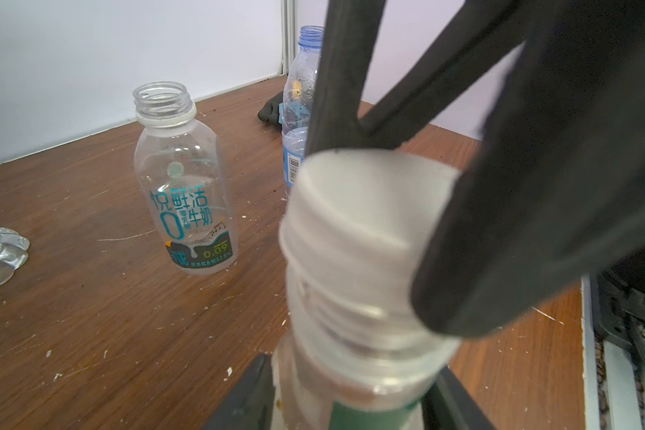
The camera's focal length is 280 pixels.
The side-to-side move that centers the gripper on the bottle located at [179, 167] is 12.4 centimeters to the left.
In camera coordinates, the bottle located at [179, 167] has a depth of 21.7 centimeters.
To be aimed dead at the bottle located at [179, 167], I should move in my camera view up.
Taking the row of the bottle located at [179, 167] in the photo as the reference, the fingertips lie below it.
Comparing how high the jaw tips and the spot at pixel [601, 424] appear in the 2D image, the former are higher.
